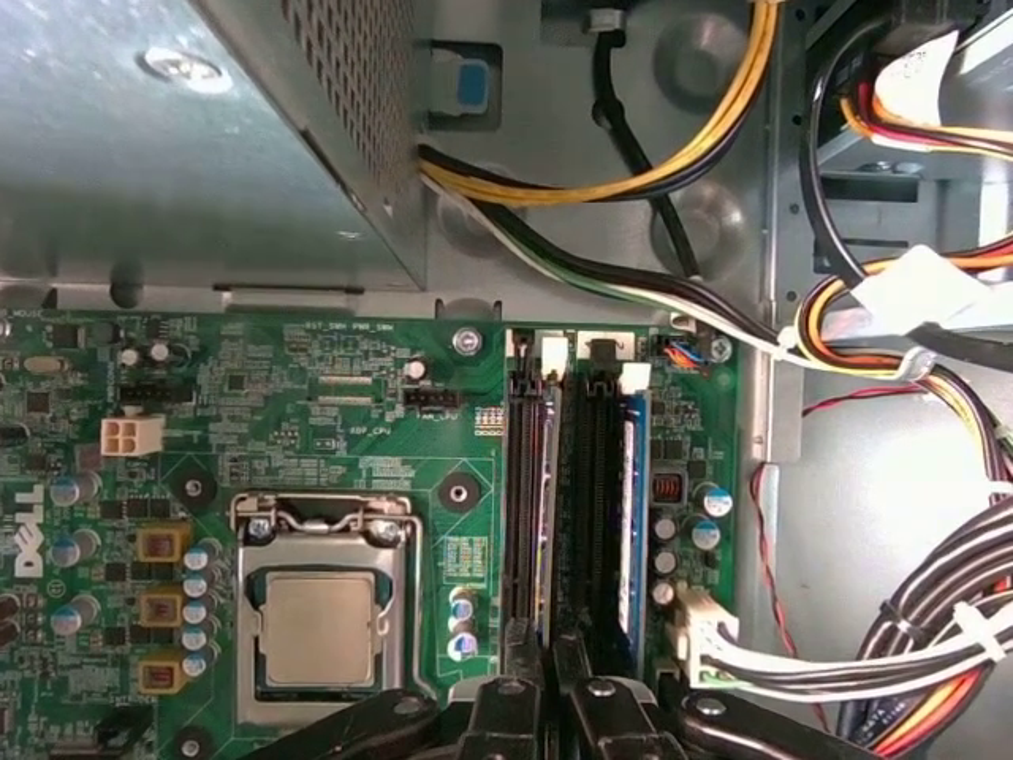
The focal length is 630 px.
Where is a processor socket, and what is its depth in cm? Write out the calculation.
Pixel: (322, 610)
Edge pixels: (317, 572), (317, 687)
Size in the image = 687 − 572 = 115 px
Real size ≈ 3.3 cm
Depth = focal length × real size ÷ size in the image = 630 × 3.3 ÷ 115 = 18.1 cm
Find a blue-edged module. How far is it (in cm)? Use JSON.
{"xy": [632, 509], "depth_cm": 15.8}
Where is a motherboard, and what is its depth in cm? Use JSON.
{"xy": [317, 410], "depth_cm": 17.8}
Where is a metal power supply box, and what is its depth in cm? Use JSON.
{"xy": [206, 143], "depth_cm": 6.6}
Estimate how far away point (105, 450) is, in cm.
16.4
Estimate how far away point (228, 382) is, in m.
0.18
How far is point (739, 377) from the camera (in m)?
0.18
